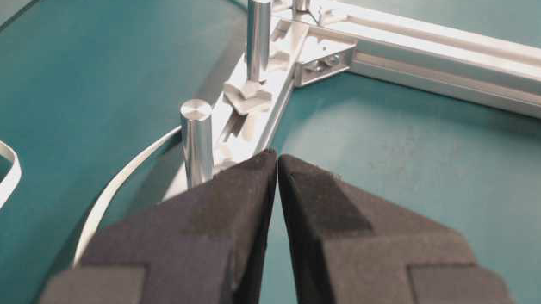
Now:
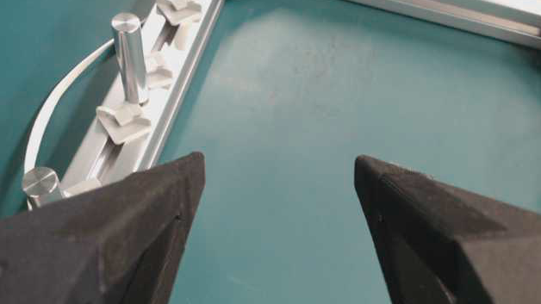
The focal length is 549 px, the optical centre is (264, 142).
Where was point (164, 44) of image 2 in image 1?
[231, 135]
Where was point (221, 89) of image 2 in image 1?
hidden
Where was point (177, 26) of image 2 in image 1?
[246, 115]
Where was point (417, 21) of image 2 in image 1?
[502, 113]
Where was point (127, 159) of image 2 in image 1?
hidden
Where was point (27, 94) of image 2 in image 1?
[82, 186]
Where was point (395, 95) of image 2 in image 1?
[486, 194]
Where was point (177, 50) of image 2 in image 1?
[245, 141]
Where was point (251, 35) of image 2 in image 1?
[322, 127]
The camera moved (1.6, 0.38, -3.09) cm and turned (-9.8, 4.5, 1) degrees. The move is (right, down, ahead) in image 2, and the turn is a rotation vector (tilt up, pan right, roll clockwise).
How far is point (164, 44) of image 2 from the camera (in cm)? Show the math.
In image 1: (231, 135)
Lens distortion: small
With the camera's turn undone = (231, 135) rotated by (9.8, -4.5, -1) degrees = (185, 40)
Disparity in x = 185 - 164 = 21 px
Pixels from centre = 185 - 264 = -79 px
Depth = (focal length · move right - pixels from centre · move ahead) / disparity = (549 · 1.6 - (-79) · (-3.09)) / 21 = (878.4 - 244.11) / 21 = 634.29 / 21 = 30.2 cm
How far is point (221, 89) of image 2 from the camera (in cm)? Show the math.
In image 1: hidden, so can't triangulate
Depth by eye ≈ 32.2 cm
